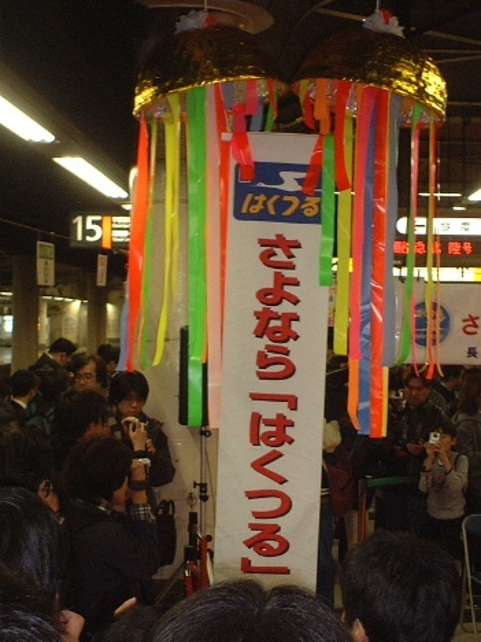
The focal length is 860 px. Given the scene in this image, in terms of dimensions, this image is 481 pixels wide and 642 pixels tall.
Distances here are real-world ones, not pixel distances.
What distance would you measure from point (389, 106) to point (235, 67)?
2.31ft

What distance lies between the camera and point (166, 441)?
6.11 m

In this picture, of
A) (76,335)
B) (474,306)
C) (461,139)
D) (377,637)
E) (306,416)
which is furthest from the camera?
(76,335)

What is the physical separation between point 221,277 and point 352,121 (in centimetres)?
83

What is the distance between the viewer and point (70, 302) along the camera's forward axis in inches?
805

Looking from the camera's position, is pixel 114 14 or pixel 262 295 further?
pixel 114 14

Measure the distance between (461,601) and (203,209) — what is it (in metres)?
1.76

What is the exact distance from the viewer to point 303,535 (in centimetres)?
330

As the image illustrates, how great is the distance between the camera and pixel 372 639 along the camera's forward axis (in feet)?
7.44

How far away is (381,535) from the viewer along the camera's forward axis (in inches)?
96.4

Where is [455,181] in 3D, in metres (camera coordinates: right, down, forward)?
(4.53, -2.93, 17.78)

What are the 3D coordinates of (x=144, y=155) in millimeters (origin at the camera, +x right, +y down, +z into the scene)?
(-358, -619, 3217)

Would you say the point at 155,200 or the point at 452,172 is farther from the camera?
the point at 452,172

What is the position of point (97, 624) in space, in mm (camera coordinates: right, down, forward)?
(-520, 1112, 3203)

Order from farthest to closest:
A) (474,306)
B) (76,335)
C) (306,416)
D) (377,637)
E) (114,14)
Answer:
(76,335) > (114,14) > (474,306) > (306,416) > (377,637)

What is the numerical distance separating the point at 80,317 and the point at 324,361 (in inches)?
712

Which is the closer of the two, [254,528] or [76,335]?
[254,528]

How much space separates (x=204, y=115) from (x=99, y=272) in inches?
284

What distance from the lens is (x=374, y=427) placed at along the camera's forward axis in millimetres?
3357

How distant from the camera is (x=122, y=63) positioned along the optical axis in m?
8.57

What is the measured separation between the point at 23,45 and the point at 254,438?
12.4 feet

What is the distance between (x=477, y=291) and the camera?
6.15 metres

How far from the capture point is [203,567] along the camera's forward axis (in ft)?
14.7
